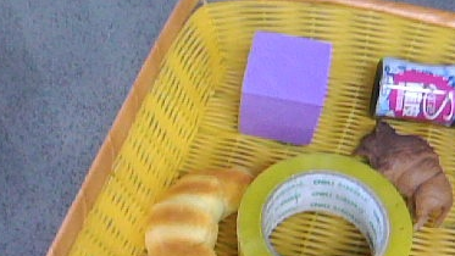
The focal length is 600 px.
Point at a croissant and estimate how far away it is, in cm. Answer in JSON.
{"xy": [182, 229], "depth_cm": 38.9}
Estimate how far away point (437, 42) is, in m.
0.485
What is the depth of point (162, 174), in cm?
44.4
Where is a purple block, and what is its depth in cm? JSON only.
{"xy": [288, 67], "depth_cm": 44.4}
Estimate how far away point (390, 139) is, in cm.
44.6
